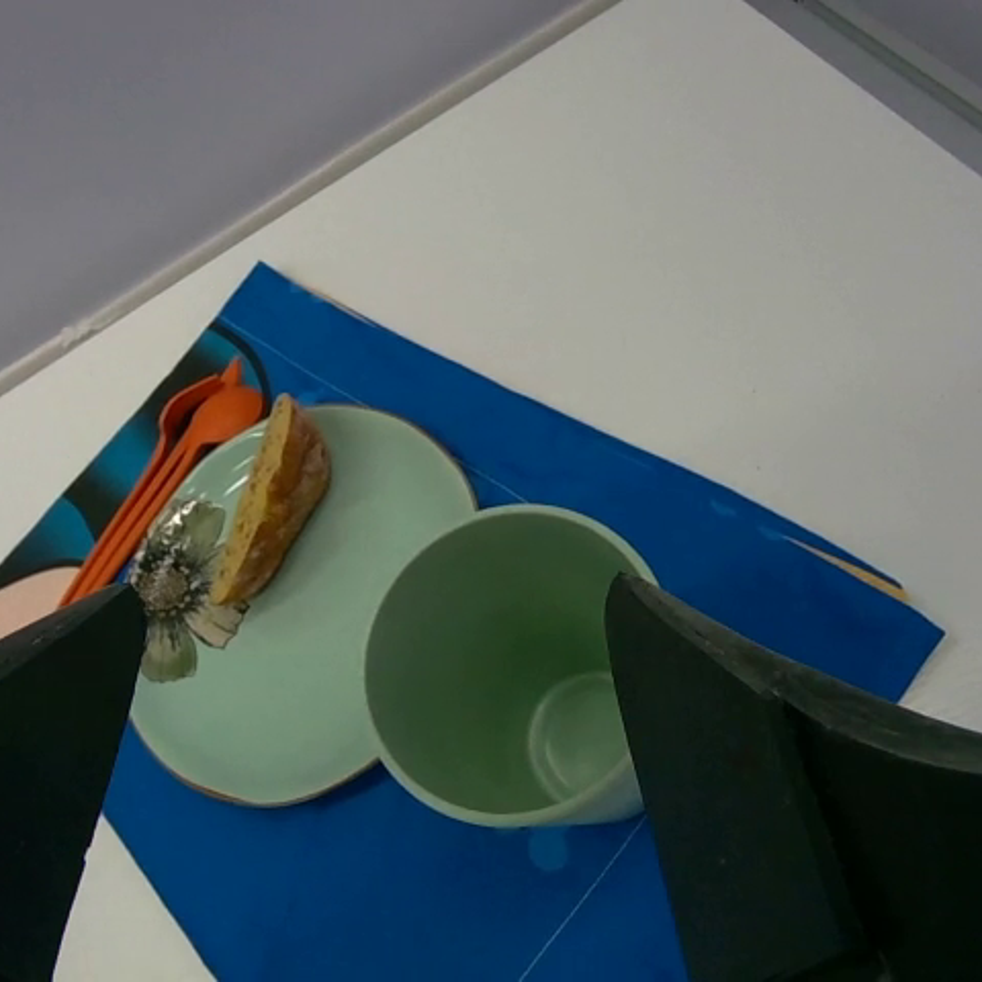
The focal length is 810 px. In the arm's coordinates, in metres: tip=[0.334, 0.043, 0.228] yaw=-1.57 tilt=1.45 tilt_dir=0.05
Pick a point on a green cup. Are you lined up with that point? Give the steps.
Green cup: pixel (489, 690)
Spot straight below the gripper: (614, 803)
Error right in the picture ~ -0.029 m
Error up in the picture ~ 0.033 m
Picture right, in the arm's axes = (cos(yaw), sin(yaw)) = (cos(-1.57), sin(-1.57)) = (0.001, -1.000)
Picture up, in the arm's axes = (-sin(yaw), cos(yaw)) = (1.000, 0.001)
Move = error right * picture right + error up * picture up = -0.029 * (0.001, -1.000) + 0.033 * (1.000, 0.001) = (0.033, 0.029) m
New position = tip + move = (0.334, 0.043) + (0.033, 0.029) = (0.367, 0.072) m
Distance to move = sqrt(0.033**2 + 0.029**2) = 0.044 m
Lined up (within 0.02 m)? 0.044 >= 0.02, so no
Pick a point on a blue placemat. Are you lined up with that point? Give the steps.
Blue placemat: pixel (348, 884)
Spot straight below the gripper: (614, 803)
Error right in the picture ~ -0.111 m
Error up in the picture ~ -0.022 m
Picture right, in the arm's axes = (cos(yaw), sin(yaw)) = (cos(-1.57), sin(-1.57)) = (0.001, -1.000)
Picture up, in the arm's axes = (-sin(yaw), cos(yaw)) = (1.000, 0.001)
Move = error right * picture right + error up * picture up = -0.111 * (0.001, -1.000) + (-0.022) * (1.000, 0.001) = (-0.022, 0.111) m
New position = tip + move = (0.334, 0.043) + (-0.022, 0.111) = (0.312, 0.154) m
Distance to move = sqrt((-0.022)**2 + 0.111**2) = 0.113 m
Lined up (within 0.02 m)? 0.113 >= 0.02, so no
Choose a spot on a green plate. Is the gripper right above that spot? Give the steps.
Green plate: pixel (266, 727)
Spot straight below the gripper: (614, 803)
Error right in the picture ~ -0.148 m
Error up in the picture ~ 0.045 m
Picture right, in the arm's axes = (cos(yaw), sin(yaw)) = (cos(-1.57), sin(-1.57)) = (0.001, -1.000)
Picture up, in the arm's axes = (-sin(yaw), cos(yaw)) = (1.000, 0.001)
Move = error right * picture right + error up * picture up = -0.148 * (0.001, -1.000) + 0.045 * (1.000, 0.001) = (0.045, 0.148) m
New position = tip + move = (0.334, 0.043) + (0.045, 0.148) = (0.379, 0.191) m
Distance to move = sqrt(0.045**2 + 0.148**2) = 0.155 m
Lined up (within 0.02 m)? 0.155 >= 0.02, so no
